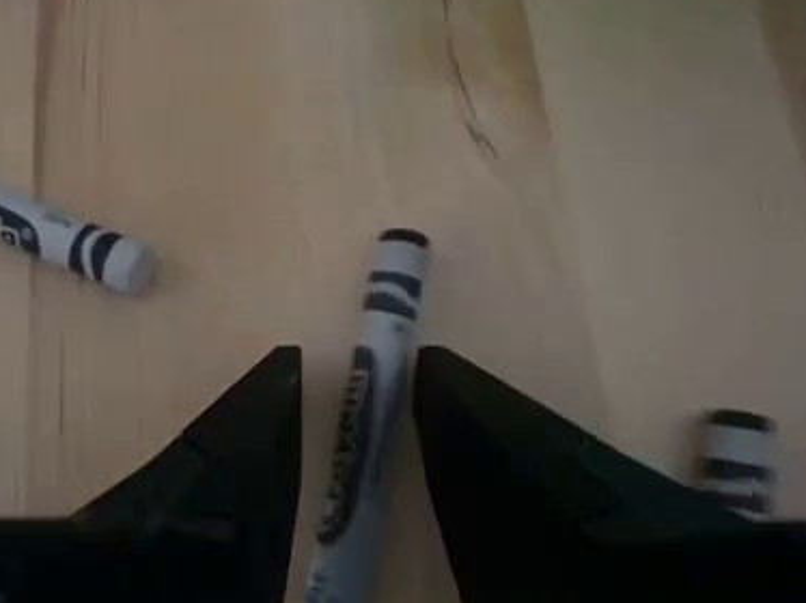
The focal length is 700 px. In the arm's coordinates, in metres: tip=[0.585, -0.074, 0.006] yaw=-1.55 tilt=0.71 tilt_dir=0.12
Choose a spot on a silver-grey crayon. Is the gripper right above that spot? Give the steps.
Silver-grey crayon: at (356, 403)
Spot straight below the gripper: (372, 381)
Offset right in the picture ≈ -0.003 m
Offset up in the picture ≈ -0.004 m
Picture right, in the arm's axes = (cos(yaw), sin(yaw)) = (cos(-1.55), sin(-1.55)) = (0.021, -1.000)
Picture up, in the arm's axes = (-sin(yaw), cos(yaw)) = (1.000, 0.021)
Move = offset right · picture right + offset up · picture up = -0.003 · (0.021, -1.000) + (-0.004) · (1.000, 0.021) = (-0.004, 0.003) m
Goal = tip + move = (0.585, -0.074) + (-0.004, 0.003) = (0.581, -0.071) m
Length of the move = √((-0.004)² + 0.003²) = 0.005 m
Lined up (within 0.02 m)? 0.005 < 0.02, so yes
